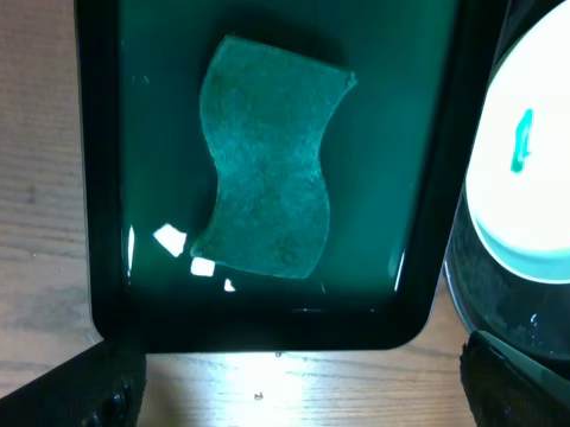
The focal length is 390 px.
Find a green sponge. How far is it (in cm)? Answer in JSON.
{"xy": [267, 172], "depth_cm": 19.4}
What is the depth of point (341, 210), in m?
0.236
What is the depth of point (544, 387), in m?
0.066
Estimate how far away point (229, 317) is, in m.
0.237
